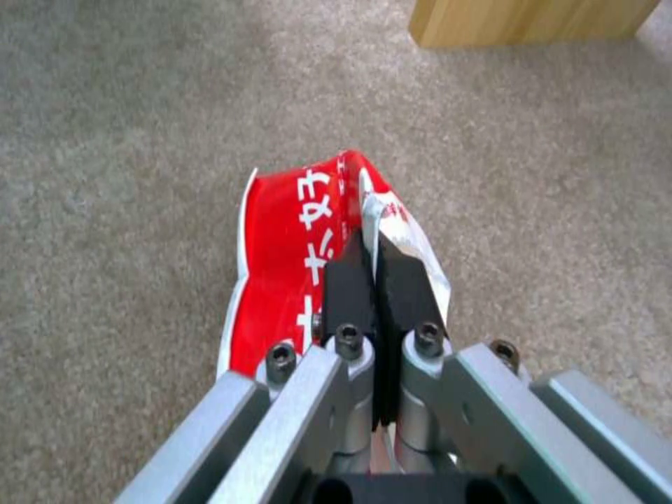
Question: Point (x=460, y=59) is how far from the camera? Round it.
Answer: Roughly 34 cm.

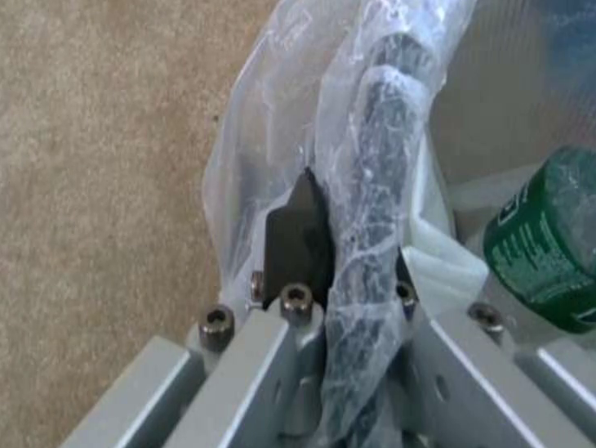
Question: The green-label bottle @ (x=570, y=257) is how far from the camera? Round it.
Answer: Roughly 18 cm.

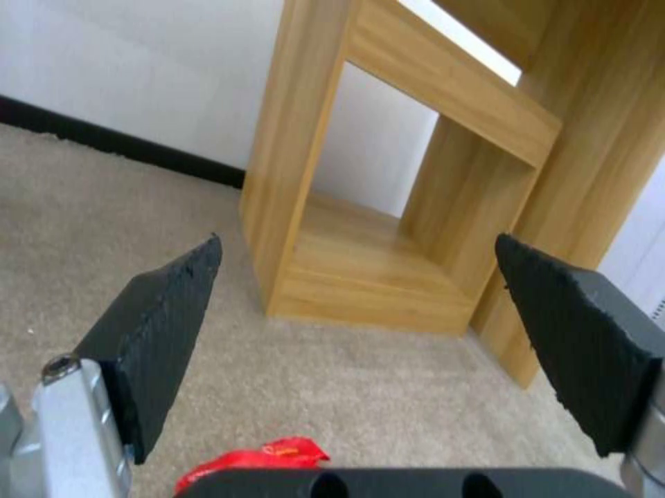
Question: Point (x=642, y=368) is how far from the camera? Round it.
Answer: Roughly 7 cm.

